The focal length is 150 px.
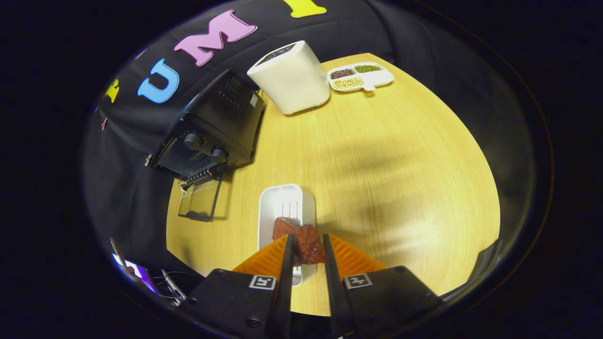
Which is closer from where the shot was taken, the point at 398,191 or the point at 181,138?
the point at 398,191

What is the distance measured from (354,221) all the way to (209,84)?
429mm

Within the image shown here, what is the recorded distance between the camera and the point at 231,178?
347 mm

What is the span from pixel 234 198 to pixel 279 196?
136mm

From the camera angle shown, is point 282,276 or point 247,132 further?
point 247,132

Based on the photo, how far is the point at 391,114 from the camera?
21.9 cm

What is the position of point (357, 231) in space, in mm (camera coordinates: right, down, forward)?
(68, 84, 183)

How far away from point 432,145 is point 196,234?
0.62 meters

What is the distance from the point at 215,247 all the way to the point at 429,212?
0.44m

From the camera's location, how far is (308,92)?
259mm

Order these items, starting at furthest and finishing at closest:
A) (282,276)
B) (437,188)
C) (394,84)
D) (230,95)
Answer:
(230,95)
(394,84)
(437,188)
(282,276)

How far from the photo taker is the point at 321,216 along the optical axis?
216 mm

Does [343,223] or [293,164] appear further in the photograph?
[293,164]

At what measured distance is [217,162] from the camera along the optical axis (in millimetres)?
283

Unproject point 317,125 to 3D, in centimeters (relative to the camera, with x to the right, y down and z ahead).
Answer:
(2.2, -10.9, 27.7)

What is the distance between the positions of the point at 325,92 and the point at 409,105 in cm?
17.3

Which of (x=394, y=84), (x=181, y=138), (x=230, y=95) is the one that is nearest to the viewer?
(x=181, y=138)

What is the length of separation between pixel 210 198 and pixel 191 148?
0.578ft

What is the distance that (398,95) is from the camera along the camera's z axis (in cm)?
22.4

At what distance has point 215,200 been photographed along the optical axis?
29.9 centimetres

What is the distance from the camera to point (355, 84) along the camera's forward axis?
0.27 m

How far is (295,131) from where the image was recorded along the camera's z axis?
29.6cm

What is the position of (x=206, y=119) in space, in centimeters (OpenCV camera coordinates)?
(-18.0, -11.7, 21.8)
